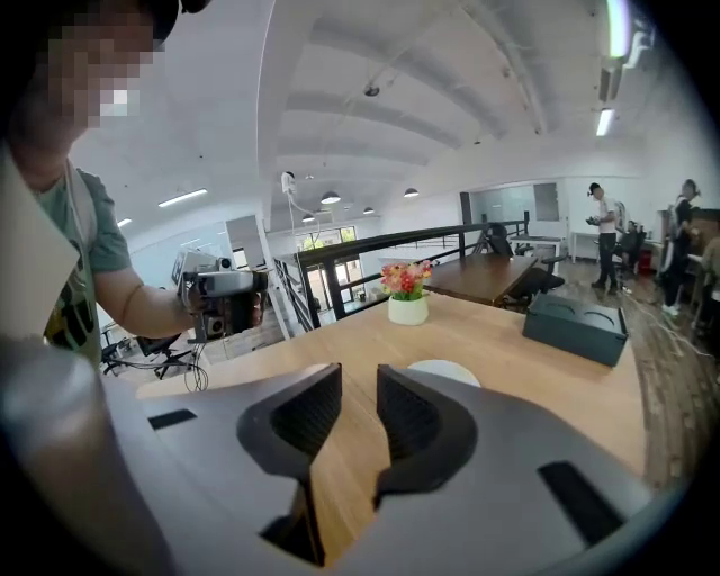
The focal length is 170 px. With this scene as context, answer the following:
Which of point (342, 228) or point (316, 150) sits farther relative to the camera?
point (342, 228)

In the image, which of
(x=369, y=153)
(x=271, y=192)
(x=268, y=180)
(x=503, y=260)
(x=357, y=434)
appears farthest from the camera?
(x=369, y=153)

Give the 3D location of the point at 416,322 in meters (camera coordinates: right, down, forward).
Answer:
(0.167, 0.112, 0.487)

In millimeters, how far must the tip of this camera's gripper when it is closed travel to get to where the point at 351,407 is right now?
235

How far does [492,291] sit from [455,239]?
6.424m

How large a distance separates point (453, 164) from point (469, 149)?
0.805 meters

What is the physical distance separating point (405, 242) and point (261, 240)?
4.853 meters

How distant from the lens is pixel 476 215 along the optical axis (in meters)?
6.045

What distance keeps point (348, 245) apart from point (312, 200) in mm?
7003

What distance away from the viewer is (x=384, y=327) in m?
0.514

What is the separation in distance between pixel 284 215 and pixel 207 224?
11.229 ft

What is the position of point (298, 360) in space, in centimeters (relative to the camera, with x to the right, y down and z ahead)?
(-16.9, 20.6, 42.4)

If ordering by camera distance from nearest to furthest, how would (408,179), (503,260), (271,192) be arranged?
(503,260) < (271,192) < (408,179)

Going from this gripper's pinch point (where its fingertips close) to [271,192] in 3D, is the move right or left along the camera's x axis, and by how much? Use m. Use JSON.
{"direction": "left", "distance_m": 1.615}

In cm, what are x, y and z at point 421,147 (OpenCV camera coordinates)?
(194.7, -442.9, 442.4)

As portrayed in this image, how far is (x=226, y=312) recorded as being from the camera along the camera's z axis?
0.755 ft

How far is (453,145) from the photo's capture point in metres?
4.263

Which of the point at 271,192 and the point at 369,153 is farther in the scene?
the point at 369,153

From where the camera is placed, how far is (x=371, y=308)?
2.164 ft

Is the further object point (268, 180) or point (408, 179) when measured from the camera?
point (408, 179)

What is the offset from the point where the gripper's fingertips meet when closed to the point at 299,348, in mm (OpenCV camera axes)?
(-178, 138, 373)

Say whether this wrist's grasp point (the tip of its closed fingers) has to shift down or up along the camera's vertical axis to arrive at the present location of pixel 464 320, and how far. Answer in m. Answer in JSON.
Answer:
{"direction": "down", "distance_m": 0.052}

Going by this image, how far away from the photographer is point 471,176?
4600 mm

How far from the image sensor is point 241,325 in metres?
0.243

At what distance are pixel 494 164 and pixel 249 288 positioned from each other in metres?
6.837

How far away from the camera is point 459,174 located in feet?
16.117

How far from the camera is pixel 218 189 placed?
11.646 ft
